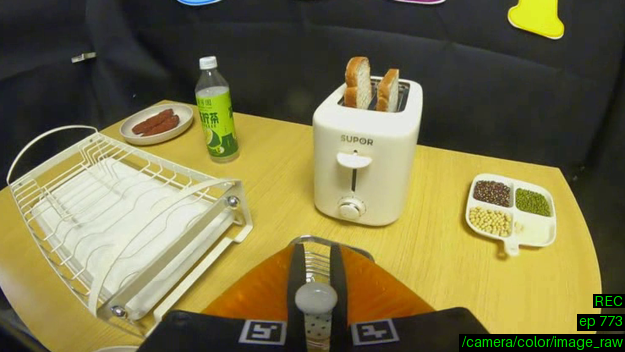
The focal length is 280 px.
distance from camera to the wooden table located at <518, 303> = 216 millimeters.
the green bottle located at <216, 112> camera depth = 422 millimeters.
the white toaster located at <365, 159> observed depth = 280 millimeters.
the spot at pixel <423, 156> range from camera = 498 millimeters.
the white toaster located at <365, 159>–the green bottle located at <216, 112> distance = 272 millimeters.
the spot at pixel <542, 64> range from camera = 409 millimeters.
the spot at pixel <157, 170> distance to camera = 448 millimeters.
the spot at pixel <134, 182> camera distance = 417 millimeters.
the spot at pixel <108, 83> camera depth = 793 millimeters.
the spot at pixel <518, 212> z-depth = 320 millimeters.
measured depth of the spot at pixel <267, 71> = 625 millimeters.
